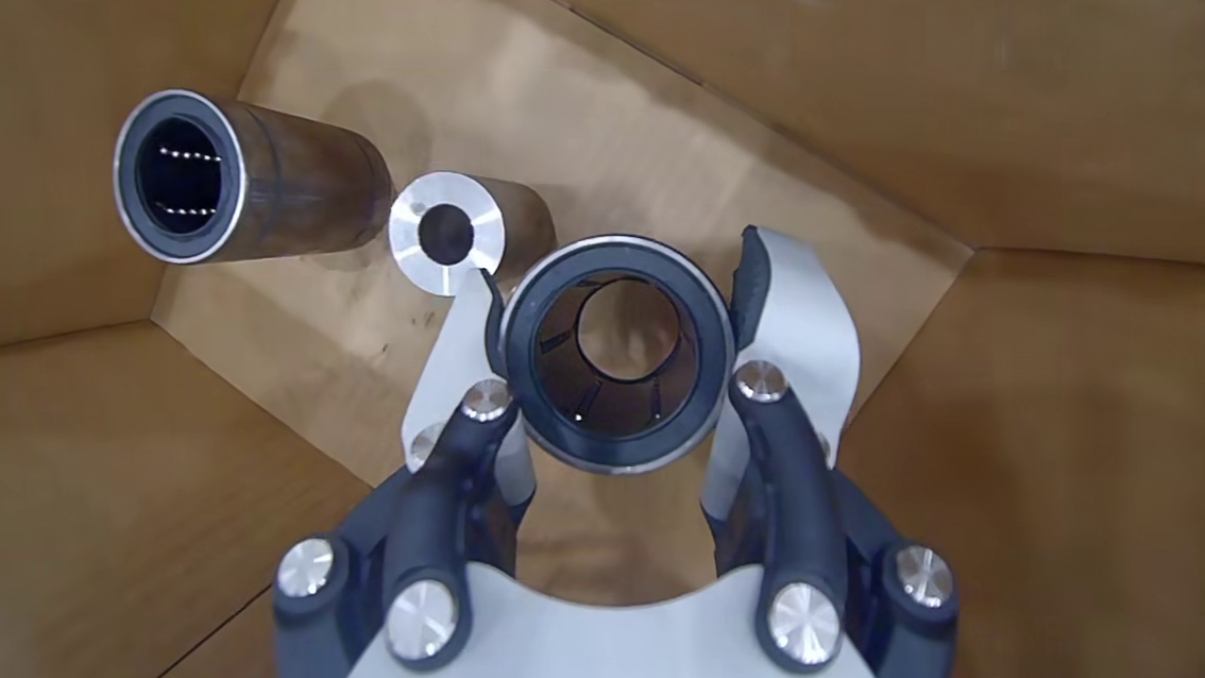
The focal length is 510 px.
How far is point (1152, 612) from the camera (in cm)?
6.2
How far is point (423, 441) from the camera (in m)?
0.09
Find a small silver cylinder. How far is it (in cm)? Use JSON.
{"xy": [447, 229], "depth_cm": 15.9}
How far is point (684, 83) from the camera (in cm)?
18.3
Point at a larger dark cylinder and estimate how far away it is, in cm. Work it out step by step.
Pixel: (184, 172)
Edges: (253, 105), (253, 257)
Apparent span = 257 - 105 = 152 px
Real span ~ 4.6 cm
Distance = focal length * real span / apparent span = 510 * 4.6 / 152 = 15.4 cm
